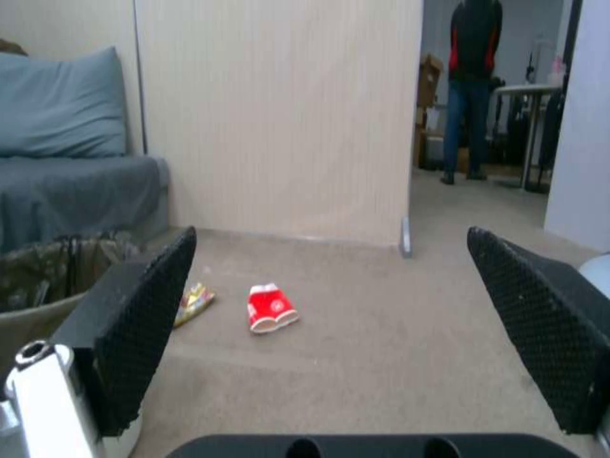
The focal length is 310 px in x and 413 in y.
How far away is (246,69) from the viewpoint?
4.732 ft

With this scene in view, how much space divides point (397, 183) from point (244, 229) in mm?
779

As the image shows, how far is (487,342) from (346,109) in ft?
3.04

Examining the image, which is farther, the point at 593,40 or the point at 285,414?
the point at 593,40

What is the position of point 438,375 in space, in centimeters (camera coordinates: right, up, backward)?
(29.4, -24.2, -67.7)

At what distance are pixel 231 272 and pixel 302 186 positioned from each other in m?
0.53

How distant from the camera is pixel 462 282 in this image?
3.705ft

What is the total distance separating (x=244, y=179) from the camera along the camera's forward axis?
1.56 meters

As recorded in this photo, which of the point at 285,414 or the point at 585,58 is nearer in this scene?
the point at 285,414

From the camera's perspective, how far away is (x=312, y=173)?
1500 millimetres

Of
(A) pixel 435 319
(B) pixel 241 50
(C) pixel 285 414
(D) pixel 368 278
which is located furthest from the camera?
(B) pixel 241 50

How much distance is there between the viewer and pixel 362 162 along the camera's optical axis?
1.45 m

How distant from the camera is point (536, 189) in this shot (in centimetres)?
305.3

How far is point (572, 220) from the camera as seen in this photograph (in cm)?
155.3

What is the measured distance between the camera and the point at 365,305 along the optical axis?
96.6 cm

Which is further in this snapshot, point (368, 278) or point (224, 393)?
point (368, 278)

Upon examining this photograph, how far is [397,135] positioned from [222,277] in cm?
89.2

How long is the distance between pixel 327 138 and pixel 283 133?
0.21 meters

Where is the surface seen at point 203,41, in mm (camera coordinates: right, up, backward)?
(-472, 659, -1445)

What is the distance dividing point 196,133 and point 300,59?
23.15 inches

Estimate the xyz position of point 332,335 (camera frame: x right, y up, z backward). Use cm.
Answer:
(7.3, -20.9, -81.0)

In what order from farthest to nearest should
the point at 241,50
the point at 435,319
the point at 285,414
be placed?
the point at 241,50, the point at 435,319, the point at 285,414

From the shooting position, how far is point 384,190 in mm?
1463
